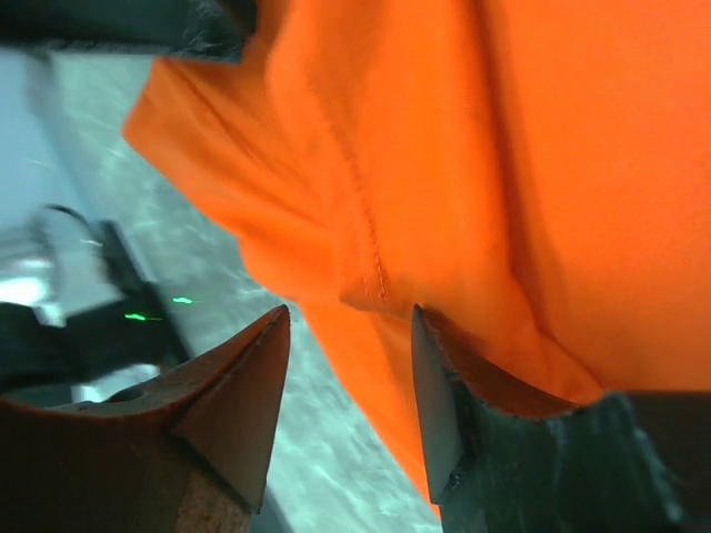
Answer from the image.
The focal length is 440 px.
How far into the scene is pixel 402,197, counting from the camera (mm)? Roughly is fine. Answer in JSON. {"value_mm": 135}
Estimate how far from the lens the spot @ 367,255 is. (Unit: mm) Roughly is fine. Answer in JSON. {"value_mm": 151}
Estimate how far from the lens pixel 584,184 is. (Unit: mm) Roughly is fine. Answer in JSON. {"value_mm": 109}
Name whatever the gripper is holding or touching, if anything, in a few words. A piece of bright fabric
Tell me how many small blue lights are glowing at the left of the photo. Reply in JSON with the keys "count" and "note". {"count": 2, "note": "The small glowing lights are green, not blue."}
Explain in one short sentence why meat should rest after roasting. Resting lets the juices redistribute, so the meat stays moist when cut.
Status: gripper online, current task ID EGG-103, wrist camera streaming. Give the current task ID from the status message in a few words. EGG-103
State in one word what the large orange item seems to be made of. Fabric
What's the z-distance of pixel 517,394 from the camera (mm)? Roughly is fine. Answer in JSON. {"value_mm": 77}
